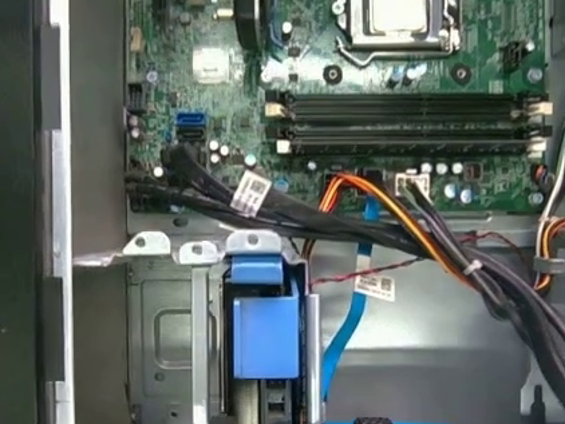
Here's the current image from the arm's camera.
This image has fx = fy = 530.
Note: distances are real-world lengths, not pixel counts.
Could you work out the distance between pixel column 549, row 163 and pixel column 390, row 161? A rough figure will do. Straight line: 99 millimeters.
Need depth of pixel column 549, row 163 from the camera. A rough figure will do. Approximately 323 millimeters.
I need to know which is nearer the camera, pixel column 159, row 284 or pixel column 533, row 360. Pixel column 533, row 360 is closer to the camera.
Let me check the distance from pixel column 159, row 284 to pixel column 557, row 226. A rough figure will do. I'd say 232 millimeters.
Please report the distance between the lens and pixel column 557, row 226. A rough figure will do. Roughly 296 millimeters.
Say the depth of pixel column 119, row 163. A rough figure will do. Pixel column 119, row 163 sits about 294 millimeters away.
